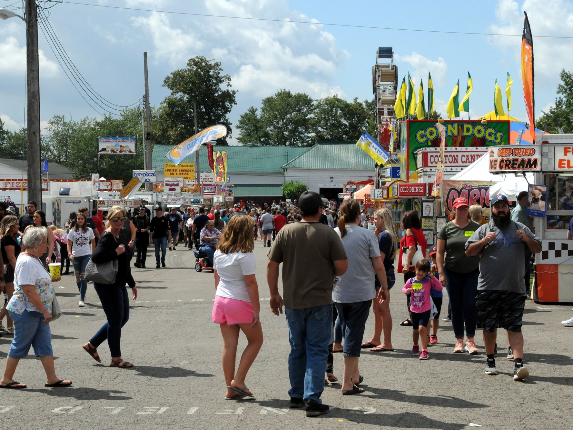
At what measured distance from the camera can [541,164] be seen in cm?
1089

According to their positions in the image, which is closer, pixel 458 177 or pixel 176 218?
pixel 458 177

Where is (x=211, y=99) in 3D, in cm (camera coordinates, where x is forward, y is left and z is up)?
(7505, 854, 1307)

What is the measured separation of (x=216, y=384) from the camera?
6348 mm

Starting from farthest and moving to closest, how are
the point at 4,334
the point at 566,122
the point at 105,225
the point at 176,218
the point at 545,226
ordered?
the point at 566,122 > the point at 176,218 > the point at 545,226 > the point at 4,334 > the point at 105,225

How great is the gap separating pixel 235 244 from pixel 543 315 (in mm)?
6360

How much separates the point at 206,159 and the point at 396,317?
7075 centimetres

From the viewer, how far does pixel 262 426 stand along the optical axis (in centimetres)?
495

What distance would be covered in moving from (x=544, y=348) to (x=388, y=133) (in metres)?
28.5

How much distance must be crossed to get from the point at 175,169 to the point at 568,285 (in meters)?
33.9

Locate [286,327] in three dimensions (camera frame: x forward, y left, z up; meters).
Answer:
(9.44, 0.00, -1.60)

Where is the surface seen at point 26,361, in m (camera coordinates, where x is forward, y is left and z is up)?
(7.63, 2.98, -1.68)

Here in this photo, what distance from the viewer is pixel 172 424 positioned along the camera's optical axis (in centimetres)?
504

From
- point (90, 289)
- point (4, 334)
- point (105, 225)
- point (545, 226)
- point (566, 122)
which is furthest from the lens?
point (566, 122)

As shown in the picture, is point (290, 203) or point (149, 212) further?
point (290, 203)

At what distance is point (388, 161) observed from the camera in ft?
100

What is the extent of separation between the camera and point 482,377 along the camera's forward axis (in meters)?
6.38

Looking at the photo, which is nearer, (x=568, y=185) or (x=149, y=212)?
(x=568, y=185)

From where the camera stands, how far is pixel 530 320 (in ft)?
32.0

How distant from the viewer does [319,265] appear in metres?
5.33

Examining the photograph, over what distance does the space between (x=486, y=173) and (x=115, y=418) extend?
1299 cm

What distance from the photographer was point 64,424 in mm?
5069

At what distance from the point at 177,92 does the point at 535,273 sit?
67493 mm
